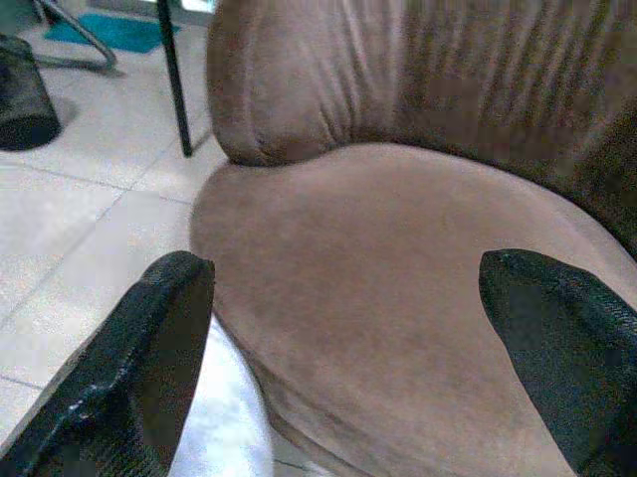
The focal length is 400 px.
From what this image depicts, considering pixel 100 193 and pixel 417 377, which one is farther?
pixel 100 193

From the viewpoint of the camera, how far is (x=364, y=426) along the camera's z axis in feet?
1.327

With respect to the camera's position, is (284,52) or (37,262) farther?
(37,262)

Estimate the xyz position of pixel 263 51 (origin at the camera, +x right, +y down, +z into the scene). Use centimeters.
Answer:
(-7.6, -25.3, 54.8)

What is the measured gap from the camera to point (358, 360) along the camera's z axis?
41.9 cm

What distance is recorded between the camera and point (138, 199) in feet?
3.623

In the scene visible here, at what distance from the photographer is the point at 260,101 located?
57.4 centimetres

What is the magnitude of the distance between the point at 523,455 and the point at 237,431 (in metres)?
0.269

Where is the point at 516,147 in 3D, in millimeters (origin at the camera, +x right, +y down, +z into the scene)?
(326, -148, 666)

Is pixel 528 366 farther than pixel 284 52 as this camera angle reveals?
No

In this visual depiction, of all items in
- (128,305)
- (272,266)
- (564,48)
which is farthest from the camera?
(564,48)

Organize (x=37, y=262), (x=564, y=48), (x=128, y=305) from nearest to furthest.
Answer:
(x=128, y=305)
(x=564, y=48)
(x=37, y=262)

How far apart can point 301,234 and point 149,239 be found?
0.631 metres

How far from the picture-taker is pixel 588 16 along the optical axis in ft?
1.866

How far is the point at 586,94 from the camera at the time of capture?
1.942 ft

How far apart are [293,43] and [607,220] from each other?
21.29 inches

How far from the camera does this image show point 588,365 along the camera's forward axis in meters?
0.067

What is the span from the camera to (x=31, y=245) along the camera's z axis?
969mm

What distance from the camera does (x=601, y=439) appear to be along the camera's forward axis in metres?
0.065

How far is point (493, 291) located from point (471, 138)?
652 mm

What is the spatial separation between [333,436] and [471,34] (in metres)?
0.602

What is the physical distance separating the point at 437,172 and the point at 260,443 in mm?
477

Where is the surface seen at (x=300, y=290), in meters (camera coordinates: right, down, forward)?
(-0.022, 0.063, 0.467)
